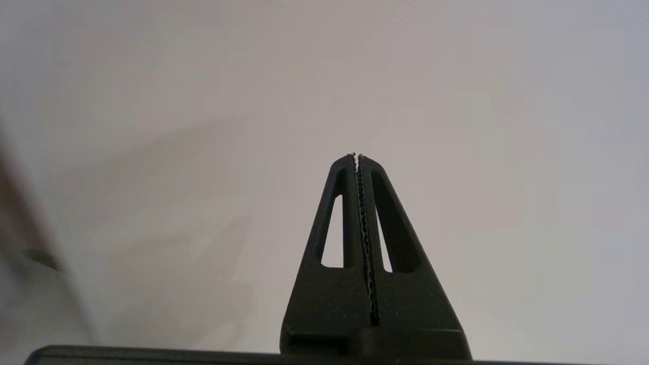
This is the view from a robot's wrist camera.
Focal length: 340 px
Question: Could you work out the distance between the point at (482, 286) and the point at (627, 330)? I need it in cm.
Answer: ~13.9 centimetres

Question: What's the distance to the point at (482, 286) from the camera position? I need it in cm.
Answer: ~27.6 centimetres

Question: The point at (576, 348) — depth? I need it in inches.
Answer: ~12.8 inches

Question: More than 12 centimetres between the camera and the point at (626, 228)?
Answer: yes

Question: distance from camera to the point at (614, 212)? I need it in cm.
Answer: ~22.6 centimetres

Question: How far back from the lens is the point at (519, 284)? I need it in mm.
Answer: ~268 millimetres

